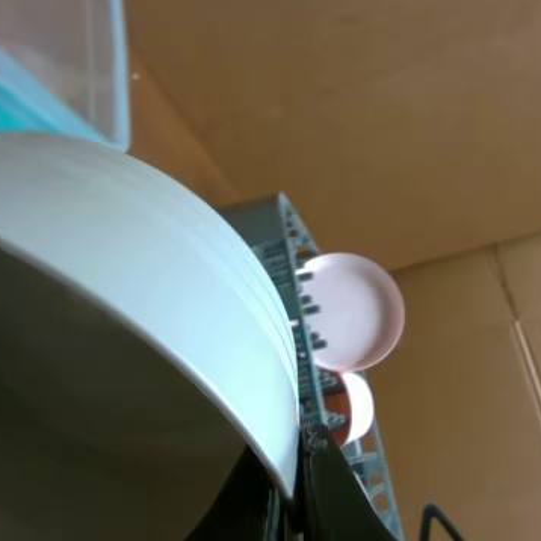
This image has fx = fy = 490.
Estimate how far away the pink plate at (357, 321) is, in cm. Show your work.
Real size ≈ 17.7 cm
Opposite edges: (348, 254), (362, 368)
Apparent size = sqrt((362 - 348)^2 + (368 - 254)^2) = 115 px
Distance from the camera = focal length * real size / apparent size = 490 * 17.7 / 115 = 75.4 cm
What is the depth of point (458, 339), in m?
1.179
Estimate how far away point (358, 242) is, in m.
1.082
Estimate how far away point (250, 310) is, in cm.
8.3
